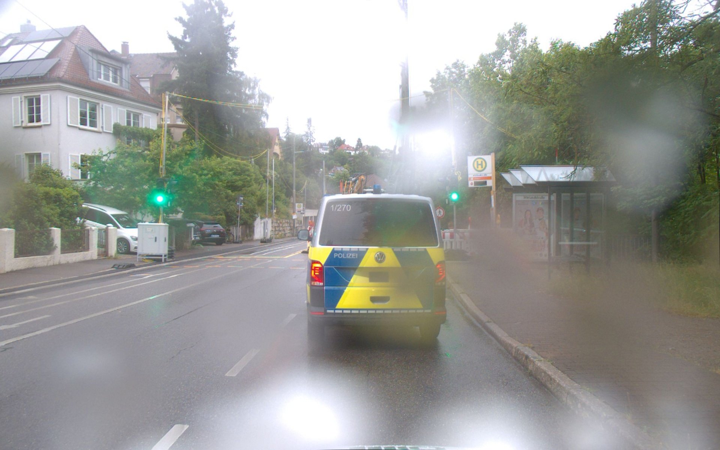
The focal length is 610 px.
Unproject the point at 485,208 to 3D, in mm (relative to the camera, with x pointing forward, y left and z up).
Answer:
(33936, -6716, 681)

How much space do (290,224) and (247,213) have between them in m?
19.9

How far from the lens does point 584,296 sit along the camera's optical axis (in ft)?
38.1

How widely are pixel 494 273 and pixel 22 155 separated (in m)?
28.6

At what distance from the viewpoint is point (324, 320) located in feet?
24.5

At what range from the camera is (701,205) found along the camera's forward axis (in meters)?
16.7

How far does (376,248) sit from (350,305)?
2.44 ft

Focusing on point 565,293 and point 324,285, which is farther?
point 565,293

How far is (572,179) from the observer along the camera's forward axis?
45.6ft

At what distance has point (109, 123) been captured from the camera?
3649 cm

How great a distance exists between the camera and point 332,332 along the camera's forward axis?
745 cm

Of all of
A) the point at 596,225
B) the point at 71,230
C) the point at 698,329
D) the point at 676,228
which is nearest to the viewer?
the point at 698,329

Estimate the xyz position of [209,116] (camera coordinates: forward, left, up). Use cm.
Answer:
(4477, 1158, 740)

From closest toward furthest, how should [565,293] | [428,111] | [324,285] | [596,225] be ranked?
[324,285]
[565,293]
[596,225]
[428,111]

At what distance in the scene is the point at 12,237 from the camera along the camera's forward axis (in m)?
16.7

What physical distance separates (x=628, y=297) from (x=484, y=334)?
146 inches

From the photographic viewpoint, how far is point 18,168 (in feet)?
111

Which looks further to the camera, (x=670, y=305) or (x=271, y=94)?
(x=271, y=94)

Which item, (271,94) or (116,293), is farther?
(271,94)

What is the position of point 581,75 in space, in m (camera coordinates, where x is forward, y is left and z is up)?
(12.52, -4.45, 2.87)

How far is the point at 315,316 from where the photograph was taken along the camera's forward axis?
24.5 feet

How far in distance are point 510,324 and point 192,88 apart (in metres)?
37.4

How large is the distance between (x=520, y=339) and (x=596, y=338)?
963 millimetres
